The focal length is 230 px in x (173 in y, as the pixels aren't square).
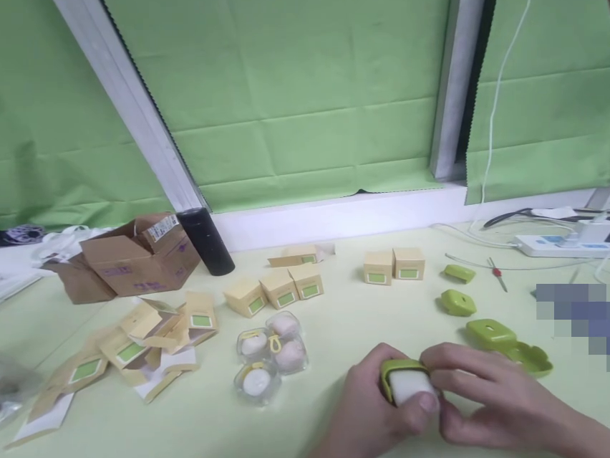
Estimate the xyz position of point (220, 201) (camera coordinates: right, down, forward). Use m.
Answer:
(-0.255, -0.111, 0.680)

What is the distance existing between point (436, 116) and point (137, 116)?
2.432ft

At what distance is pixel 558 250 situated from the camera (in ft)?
1.598

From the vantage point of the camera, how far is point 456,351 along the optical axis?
19.5 cm

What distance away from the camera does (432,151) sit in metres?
0.648

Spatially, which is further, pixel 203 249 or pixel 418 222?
pixel 418 222

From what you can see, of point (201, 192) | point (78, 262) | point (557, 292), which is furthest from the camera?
point (201, 192)

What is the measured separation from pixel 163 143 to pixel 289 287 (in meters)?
0.548

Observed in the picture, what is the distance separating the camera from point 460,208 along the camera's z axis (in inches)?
26.77

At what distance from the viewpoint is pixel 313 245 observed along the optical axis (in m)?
0.585

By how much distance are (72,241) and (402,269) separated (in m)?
0.746

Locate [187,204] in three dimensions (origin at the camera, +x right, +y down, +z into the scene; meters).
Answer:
(-0.342, -0.093, 0.656)

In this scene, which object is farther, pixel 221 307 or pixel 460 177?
pixel 460 177

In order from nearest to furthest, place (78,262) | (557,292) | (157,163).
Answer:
(557,292), (78,262), (157,163)

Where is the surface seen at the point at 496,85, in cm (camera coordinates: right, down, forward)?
(40.1, -39.8, 47.7)

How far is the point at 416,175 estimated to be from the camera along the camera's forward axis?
2.258 ft

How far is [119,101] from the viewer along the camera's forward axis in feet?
1.596

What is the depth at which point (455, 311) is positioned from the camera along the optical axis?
1.228ft

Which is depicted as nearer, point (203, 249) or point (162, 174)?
point (203, 249)

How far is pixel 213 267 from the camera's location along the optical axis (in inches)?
21.91

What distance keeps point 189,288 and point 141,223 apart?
277 mm

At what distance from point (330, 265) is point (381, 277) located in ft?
0.433

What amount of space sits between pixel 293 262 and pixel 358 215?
0.868ft
